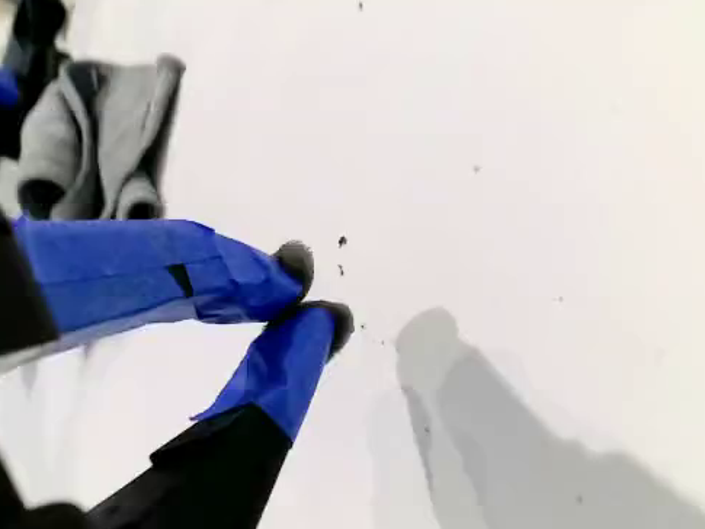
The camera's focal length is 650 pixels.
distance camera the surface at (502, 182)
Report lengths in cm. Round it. 14
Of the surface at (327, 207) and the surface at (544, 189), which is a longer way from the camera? surface at (327, 207)
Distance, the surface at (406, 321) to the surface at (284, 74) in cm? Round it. 11
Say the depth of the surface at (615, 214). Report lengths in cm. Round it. 12
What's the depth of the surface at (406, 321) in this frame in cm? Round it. 16
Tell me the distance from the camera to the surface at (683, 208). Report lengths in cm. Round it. 11
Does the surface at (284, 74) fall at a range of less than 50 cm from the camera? Yes
